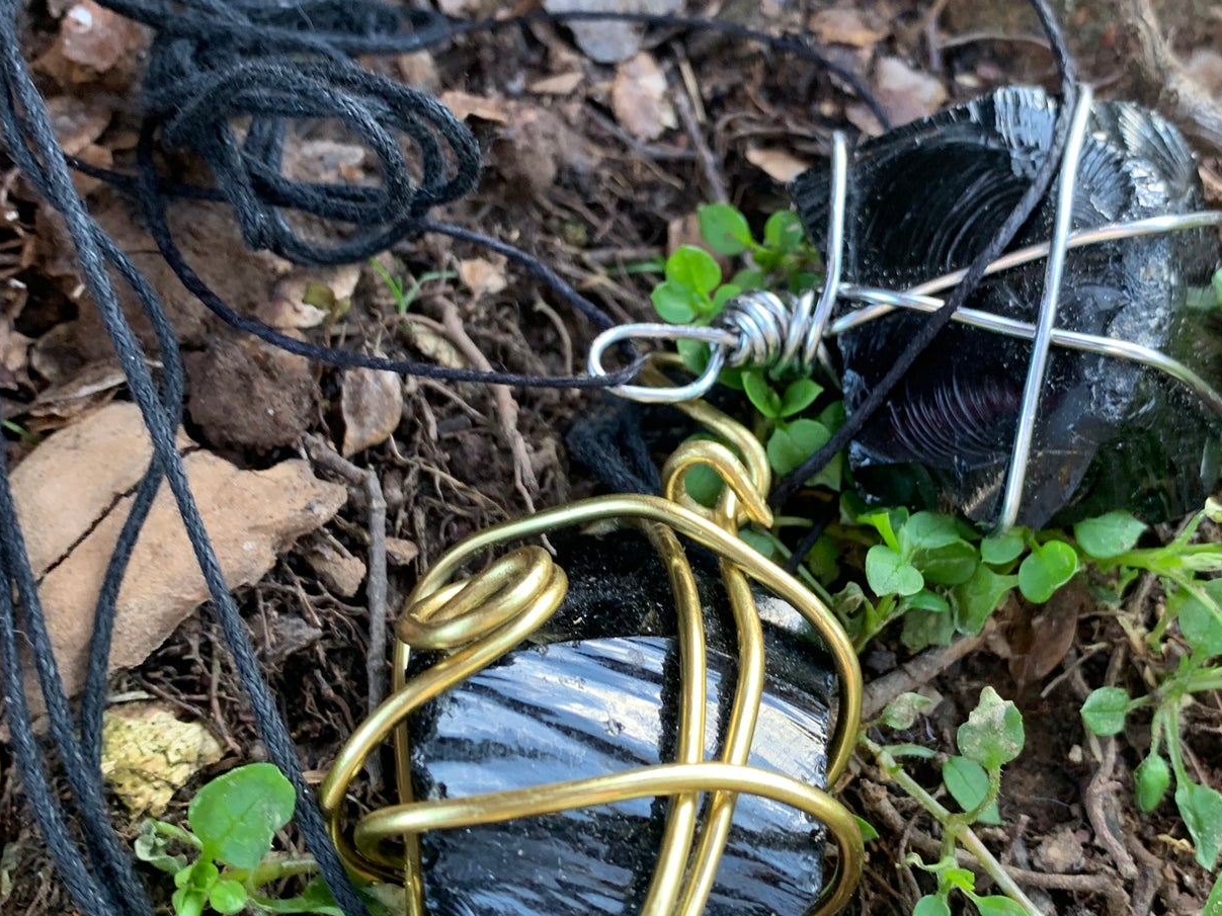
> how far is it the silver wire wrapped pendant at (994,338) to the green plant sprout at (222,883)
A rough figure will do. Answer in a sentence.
A string stretched from the silver wire wrapped pendant at (994,338) to the green plant sprout at (222,883) would measure 3 inches.
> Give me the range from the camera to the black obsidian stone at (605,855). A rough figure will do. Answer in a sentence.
The z-distance from the camera to the black obsidian stone at (605,855) is 6 inches.
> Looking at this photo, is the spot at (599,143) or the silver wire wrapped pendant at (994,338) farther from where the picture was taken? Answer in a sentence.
Seen from the camera, of the spot at (599,143) and the silver wire wrapped pendant at (994,338) the further one is the spot at (599,143).
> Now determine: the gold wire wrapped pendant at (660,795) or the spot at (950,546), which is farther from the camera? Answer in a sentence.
Checking the gold wire wrapped pendant at (660,795) against the spot at (950,546), the farther from the camera turns out to be the spot at (950,546).
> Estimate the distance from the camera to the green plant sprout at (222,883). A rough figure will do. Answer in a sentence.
The range from the camera to the green plant sprout at (222,883) is 6 inches.
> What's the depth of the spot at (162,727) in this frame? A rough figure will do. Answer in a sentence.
The spot at (162,727) sits 6 inches from the camera.
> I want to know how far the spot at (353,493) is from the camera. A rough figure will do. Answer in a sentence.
In this image, the depth of the spot at (353,493) is roughly 7 inches.
